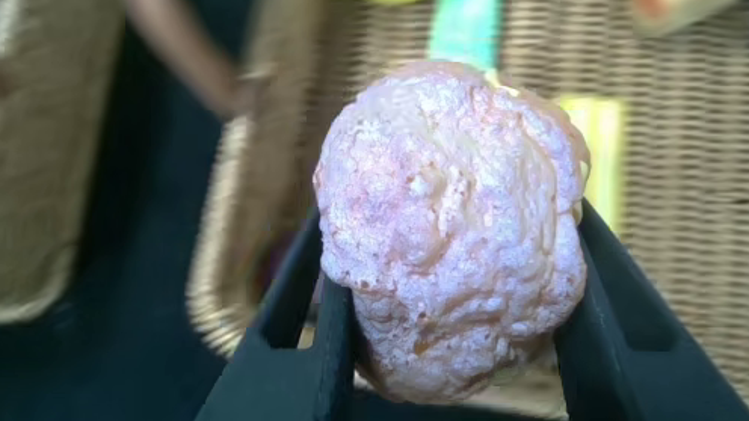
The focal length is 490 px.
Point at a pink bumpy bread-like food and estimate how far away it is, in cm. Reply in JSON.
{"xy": [450, 180], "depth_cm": 7.9}
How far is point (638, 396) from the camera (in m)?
0.07
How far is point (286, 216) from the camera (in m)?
0.23
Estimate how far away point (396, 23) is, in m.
0.25
